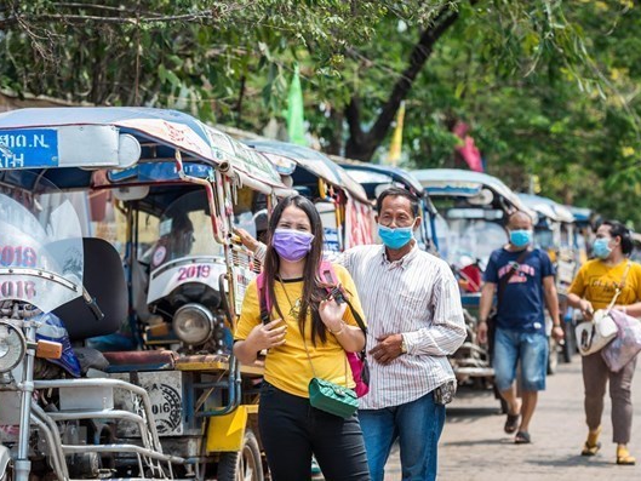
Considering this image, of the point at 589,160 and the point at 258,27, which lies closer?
the point at 258,27

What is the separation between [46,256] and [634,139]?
16352mm

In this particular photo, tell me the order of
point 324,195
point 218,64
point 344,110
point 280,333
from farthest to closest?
1. point 344,110
2. point 218,64
3. point 324,195
4. point 280,333

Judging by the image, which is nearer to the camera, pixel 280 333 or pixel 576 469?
pixel 280 333

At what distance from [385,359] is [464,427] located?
22.7 ft

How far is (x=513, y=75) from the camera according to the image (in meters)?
12.8

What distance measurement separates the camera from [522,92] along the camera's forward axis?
2549 centimetres

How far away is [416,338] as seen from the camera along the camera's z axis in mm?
5928

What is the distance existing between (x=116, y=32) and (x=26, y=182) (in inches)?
113

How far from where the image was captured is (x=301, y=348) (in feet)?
17.0

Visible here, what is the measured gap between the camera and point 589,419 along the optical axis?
10.2 metres

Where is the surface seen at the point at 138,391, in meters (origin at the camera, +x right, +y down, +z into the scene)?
(-0.87, 0.72, 6.18)

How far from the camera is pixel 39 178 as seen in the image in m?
7.52

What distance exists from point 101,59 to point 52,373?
5905mm

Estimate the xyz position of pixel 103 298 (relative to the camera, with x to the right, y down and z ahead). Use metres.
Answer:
(-1.23, 0.33, 7.33)

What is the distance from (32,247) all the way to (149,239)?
336cm

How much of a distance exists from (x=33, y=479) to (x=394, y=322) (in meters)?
2.02

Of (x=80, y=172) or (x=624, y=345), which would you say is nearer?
(x=80, y=172)

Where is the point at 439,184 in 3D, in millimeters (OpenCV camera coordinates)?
(1377, -646, 15028)

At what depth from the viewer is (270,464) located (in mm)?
5220

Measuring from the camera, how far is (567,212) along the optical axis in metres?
24.0

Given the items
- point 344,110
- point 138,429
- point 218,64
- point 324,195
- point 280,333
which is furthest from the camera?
point 344,110

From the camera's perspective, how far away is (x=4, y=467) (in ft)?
18.0
